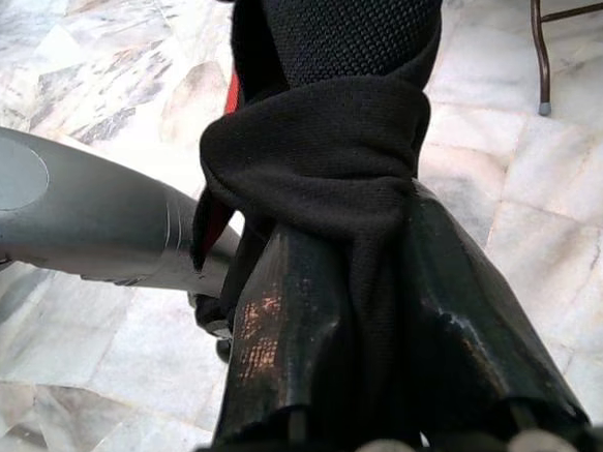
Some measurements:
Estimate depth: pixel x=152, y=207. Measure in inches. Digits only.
11.9
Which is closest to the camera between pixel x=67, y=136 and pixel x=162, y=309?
pixel x=162, y=309
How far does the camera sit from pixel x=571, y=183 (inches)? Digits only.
34.5
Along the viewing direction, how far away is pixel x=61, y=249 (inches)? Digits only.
9.9
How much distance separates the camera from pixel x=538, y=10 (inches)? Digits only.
37.7
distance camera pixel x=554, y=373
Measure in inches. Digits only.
2.9
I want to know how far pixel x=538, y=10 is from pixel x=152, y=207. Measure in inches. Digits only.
41.8
